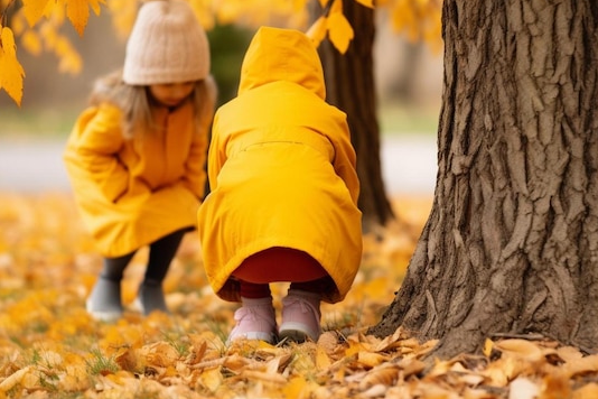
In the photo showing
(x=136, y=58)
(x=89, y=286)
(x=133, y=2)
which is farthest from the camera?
(x=133, y=2)

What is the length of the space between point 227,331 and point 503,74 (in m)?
2.43

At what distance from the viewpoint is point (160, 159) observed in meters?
8.78

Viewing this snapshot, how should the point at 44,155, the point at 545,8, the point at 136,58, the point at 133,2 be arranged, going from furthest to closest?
the point at 44,155, the point at 133,2, the point at 136,58, the point at 545,8

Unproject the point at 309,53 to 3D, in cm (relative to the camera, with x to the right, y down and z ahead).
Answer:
(4, -51, 655)

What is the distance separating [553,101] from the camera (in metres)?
5.21

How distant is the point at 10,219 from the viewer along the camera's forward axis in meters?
16.8

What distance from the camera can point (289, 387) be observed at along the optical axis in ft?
15.4

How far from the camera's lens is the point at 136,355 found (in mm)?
5726

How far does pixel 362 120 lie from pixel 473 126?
5695 millimetres

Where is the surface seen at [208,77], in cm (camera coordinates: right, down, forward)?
(-42, -57, 875)

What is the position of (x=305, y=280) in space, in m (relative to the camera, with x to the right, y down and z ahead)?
(0.02, 0.26, 5.92)

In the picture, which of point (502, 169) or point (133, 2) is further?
point (133, 2)

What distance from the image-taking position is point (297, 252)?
226 inches

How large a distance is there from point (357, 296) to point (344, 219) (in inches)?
115

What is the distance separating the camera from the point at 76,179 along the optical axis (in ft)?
29.1

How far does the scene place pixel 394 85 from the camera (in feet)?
165

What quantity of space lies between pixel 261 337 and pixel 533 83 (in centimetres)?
141

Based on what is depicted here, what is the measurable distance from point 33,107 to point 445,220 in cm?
3773

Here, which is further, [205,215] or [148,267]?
[148,267]

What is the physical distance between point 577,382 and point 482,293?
0.73m

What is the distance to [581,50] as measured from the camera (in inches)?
203

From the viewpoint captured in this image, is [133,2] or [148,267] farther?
[133,2]
